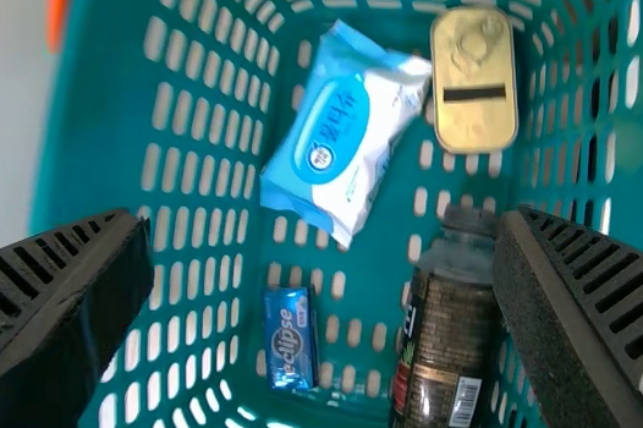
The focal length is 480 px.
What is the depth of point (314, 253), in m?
0.385
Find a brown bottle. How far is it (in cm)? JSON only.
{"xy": [445, 371], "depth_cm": 30.1}
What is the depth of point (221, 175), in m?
0.323
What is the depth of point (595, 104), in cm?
24.4
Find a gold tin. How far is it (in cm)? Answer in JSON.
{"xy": [474, 120], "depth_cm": 32.6}
